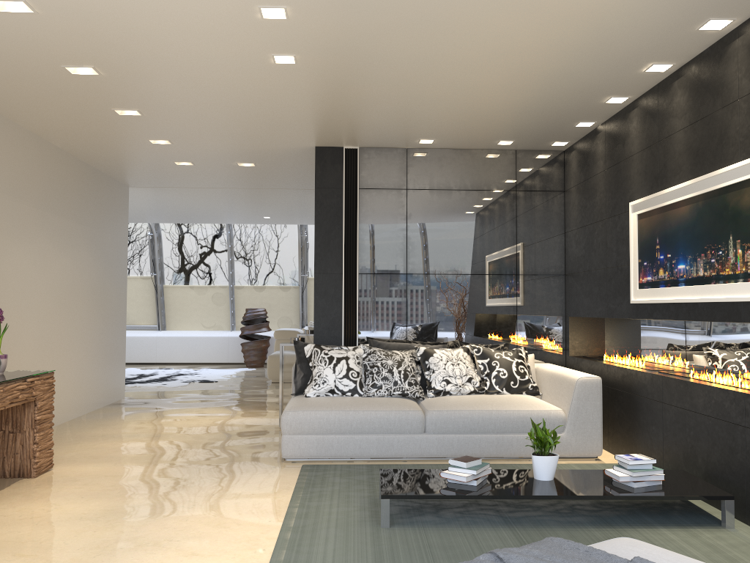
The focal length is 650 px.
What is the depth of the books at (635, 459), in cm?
393.1
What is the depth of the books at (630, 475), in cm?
392.0
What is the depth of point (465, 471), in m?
3.881
